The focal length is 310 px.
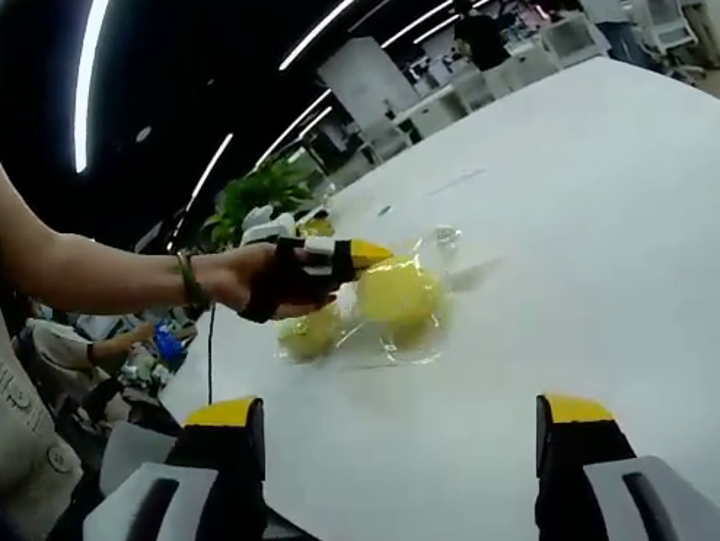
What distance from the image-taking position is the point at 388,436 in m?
0.23

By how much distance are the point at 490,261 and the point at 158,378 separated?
59.01 inches

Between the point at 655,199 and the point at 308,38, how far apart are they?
15.520 feet

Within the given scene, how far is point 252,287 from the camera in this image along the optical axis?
1.082ft

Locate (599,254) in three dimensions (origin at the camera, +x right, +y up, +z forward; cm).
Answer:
(19.9, 1.3, 20.1)

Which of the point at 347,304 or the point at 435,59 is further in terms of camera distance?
the point at 435,59

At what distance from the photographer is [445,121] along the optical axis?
2913mm

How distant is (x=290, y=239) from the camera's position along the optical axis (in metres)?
0.35

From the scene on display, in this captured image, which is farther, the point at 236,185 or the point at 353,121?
the point at 353,121

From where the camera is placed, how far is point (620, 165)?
9.65 inches

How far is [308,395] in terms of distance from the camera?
35.5 centimetres

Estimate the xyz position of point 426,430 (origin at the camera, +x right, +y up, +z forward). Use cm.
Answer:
(4.7, -12.3, 20.8)

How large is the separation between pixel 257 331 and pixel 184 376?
1.840 ft

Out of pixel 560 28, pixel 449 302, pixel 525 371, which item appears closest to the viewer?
pixel 525 371

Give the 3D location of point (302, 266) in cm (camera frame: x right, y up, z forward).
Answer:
(-6.5, 0.5, 34.5)

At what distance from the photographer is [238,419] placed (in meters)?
0.09

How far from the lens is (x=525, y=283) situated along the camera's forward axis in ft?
0.81

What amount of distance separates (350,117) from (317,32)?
6.423ft

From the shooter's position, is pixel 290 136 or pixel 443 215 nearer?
pixel 443 215

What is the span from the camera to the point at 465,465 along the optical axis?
0.16m

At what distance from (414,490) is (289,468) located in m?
0.16

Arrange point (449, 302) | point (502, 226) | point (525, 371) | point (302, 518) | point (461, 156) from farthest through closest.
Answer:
point (461, 156) > point (502, 226) > point (449, 302) > point (302, 518) > point (525, 371)

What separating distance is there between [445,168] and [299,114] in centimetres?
541.0
